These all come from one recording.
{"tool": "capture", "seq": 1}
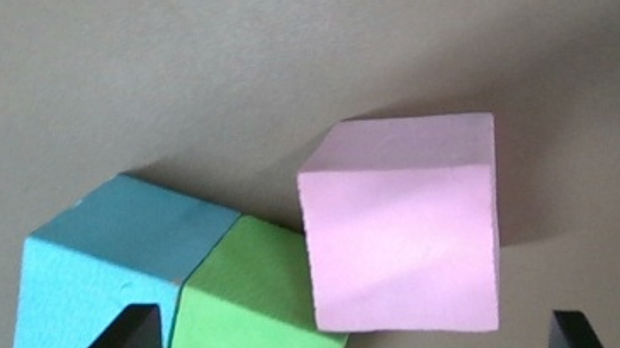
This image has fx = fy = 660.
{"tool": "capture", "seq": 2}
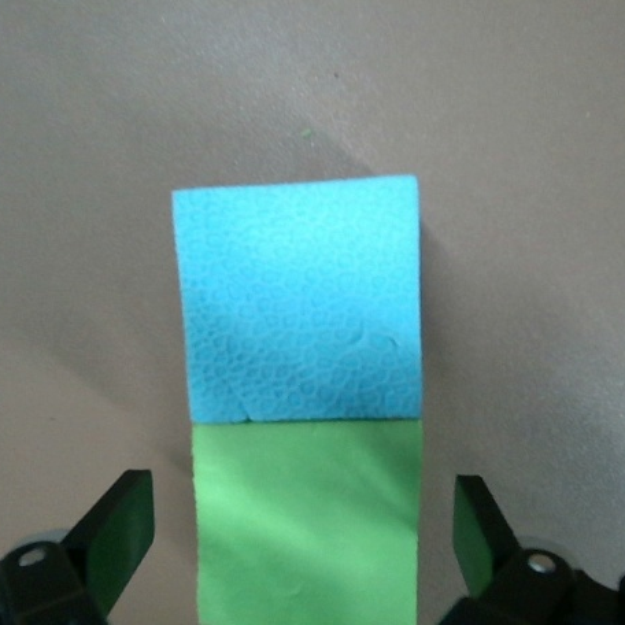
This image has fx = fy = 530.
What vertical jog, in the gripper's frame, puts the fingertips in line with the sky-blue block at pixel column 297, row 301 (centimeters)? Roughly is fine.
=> up: 7 centimetres
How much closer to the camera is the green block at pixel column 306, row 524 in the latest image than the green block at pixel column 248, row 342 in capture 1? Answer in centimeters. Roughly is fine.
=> 10 centimetres
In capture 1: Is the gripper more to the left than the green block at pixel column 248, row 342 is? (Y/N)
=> N
